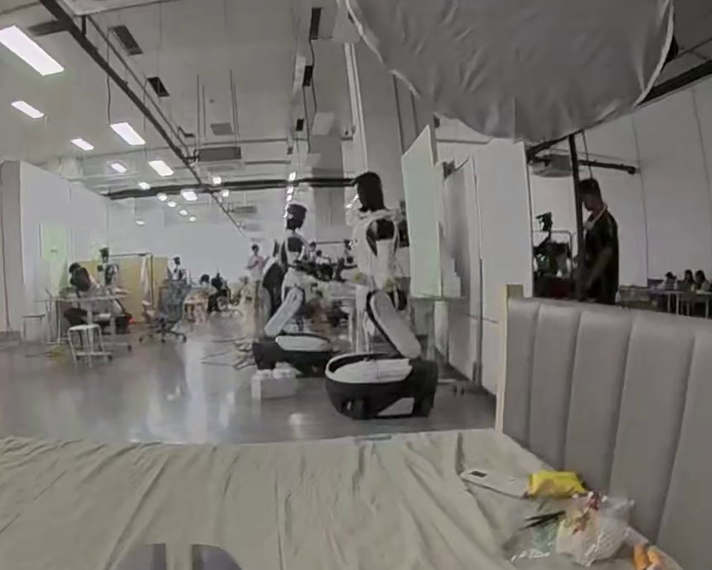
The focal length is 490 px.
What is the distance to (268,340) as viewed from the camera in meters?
4.191

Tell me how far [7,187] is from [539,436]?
714.9cm

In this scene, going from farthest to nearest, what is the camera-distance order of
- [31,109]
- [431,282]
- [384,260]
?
[31,109]
[431,282]
[384,260]

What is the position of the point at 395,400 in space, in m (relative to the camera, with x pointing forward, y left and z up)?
(3.142, -0.278, -0.729)

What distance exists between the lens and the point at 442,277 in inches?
162.04

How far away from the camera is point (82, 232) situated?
644.8 cm

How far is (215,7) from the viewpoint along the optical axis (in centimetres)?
557.7

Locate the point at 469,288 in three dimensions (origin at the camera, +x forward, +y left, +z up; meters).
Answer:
(4.097, -0.958, -0.017)

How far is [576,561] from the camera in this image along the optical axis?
2.061 ft

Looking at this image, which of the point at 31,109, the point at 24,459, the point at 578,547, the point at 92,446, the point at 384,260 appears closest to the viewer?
the point at 578,547

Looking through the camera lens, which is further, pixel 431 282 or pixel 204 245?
pixel 204 245

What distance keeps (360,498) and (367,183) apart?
2618 mm

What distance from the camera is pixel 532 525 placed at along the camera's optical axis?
0.745 metres

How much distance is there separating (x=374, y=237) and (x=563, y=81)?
2002mm

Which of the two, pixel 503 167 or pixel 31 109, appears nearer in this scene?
pixel 503 167

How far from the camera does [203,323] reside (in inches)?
249.52

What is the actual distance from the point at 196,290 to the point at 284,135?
2.760m

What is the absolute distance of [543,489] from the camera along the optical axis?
85.0 centimetres

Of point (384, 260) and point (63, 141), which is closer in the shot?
point (384, 260)

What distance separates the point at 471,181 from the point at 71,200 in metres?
5.858

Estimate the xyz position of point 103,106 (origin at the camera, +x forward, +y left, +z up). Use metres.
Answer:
(6.446, 3.619, 2.870)

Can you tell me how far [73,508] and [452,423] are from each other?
263.9 centimetres

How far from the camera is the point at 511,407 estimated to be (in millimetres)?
1219
